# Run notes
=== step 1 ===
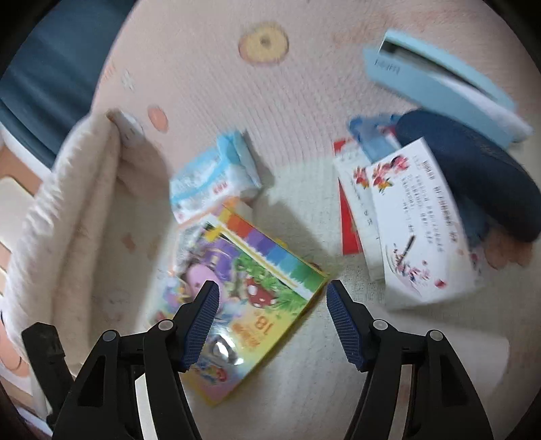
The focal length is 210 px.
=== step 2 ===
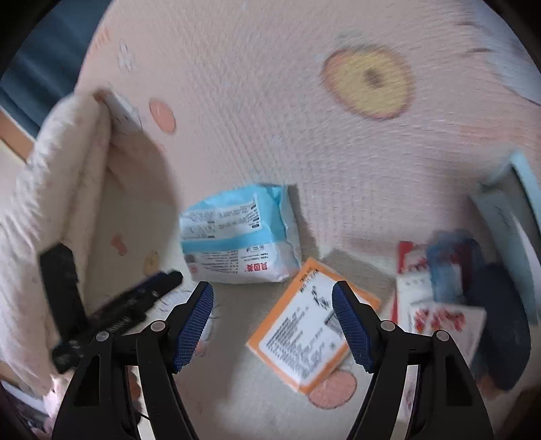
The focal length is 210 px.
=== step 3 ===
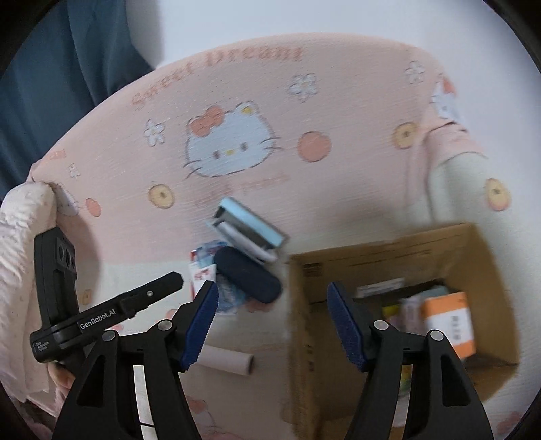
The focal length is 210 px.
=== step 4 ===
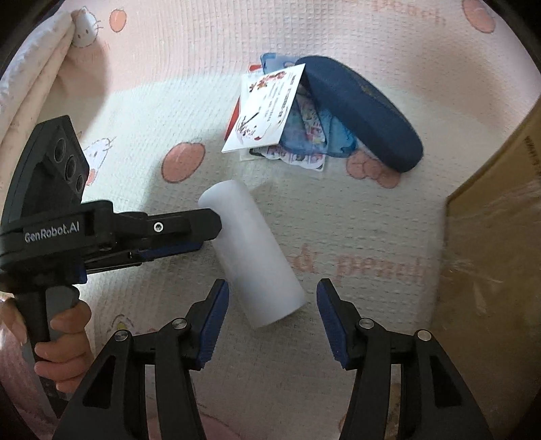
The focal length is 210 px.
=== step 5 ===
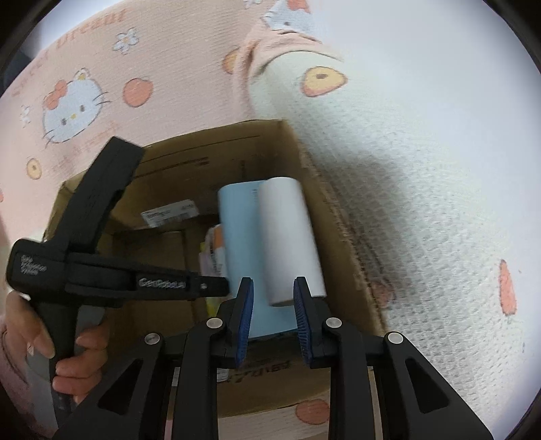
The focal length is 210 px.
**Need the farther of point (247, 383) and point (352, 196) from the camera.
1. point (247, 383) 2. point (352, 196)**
2

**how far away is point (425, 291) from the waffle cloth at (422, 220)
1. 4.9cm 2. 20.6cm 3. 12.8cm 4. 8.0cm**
1

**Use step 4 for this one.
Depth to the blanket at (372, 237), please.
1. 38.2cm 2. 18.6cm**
2

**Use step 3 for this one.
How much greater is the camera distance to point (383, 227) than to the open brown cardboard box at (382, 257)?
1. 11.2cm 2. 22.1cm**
2

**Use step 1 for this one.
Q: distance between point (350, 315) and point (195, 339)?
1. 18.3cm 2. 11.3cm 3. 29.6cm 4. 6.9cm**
4

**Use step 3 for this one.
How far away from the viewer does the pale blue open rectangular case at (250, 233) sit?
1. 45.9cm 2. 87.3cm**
1

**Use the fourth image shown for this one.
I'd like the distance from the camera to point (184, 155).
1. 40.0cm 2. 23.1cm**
2

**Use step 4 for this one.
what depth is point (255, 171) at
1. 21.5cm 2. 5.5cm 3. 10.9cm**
1

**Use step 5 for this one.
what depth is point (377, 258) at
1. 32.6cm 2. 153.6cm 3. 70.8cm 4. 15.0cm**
4

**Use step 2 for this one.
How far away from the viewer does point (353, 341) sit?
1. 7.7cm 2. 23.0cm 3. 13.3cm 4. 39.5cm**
1

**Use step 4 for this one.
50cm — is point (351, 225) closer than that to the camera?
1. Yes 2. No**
1

